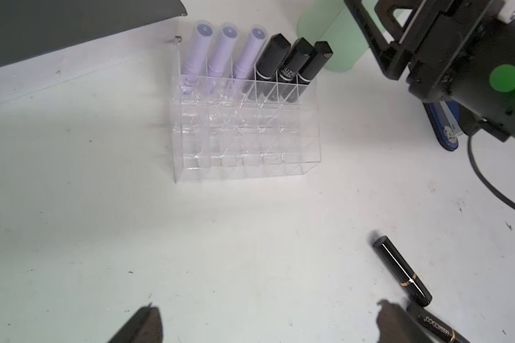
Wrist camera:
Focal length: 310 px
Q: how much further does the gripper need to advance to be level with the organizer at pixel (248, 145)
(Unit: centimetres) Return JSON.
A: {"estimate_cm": 24}
